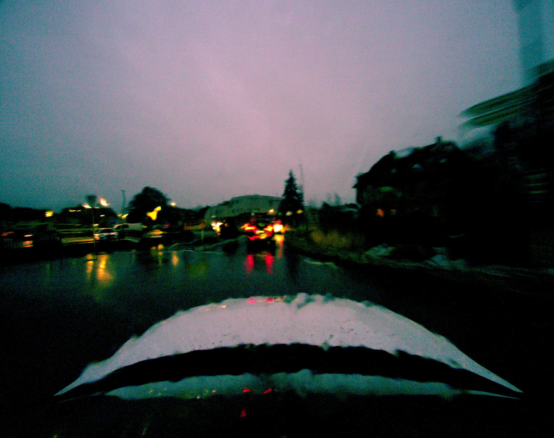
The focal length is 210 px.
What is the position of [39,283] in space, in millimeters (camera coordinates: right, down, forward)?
(-6509, 1751, 5597)

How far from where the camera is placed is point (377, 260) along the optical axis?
6.67m

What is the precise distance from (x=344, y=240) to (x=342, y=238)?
0.12 metres

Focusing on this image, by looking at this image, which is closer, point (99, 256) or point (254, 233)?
point (254, 233)

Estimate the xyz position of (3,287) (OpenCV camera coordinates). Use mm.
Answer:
(-7123, 1762, 5319)

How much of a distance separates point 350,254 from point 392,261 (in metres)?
1.73

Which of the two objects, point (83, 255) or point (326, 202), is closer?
point (83, 255)

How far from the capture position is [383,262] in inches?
248

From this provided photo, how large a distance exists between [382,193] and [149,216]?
261ft

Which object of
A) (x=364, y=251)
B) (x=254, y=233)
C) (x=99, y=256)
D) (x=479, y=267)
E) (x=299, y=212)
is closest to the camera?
(x=479, y=267)

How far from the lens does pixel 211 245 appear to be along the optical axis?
1362cm

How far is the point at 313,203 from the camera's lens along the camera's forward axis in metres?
28.1

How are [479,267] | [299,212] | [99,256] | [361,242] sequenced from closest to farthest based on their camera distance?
[479,267], [361,242], [99,256], [299,212]

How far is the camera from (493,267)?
5.26 m

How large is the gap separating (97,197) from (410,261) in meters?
19.5

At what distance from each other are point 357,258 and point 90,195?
1829 centimetres

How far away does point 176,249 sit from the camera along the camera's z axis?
12556 mm

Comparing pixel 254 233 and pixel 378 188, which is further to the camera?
pixel 254 233

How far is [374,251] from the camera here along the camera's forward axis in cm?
804

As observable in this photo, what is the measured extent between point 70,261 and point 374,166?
746 inches

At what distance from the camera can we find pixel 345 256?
765 cm

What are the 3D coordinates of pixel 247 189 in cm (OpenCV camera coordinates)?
(-676, -566, 4158)

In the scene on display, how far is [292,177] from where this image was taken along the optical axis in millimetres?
56188
